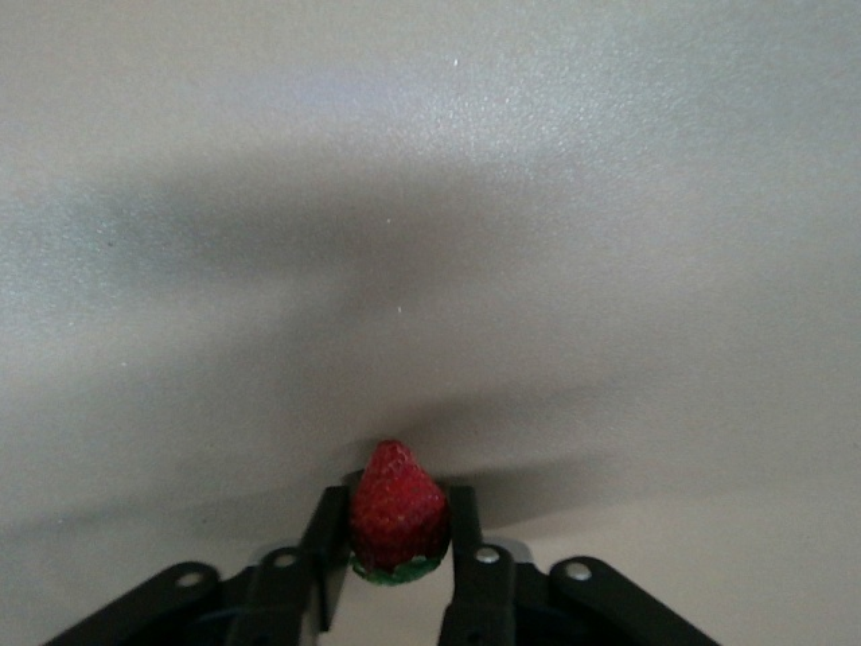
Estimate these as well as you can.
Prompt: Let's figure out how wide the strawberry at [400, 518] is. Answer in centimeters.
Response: Approx. 2.7 centimeters.

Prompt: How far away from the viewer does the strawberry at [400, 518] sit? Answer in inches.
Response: Approx. 5.3 inches.

